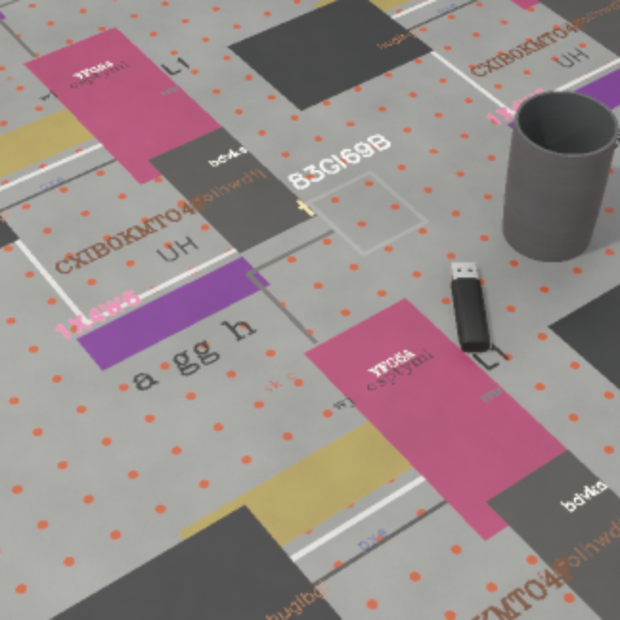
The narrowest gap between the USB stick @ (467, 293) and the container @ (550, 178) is 2.5 cm.
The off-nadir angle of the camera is 43°.
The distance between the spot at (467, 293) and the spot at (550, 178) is 6.6 cm.
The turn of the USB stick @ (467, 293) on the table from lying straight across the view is 88°.
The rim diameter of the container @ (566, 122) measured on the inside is 4.5 cm.
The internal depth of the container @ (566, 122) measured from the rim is 6.2 cm.
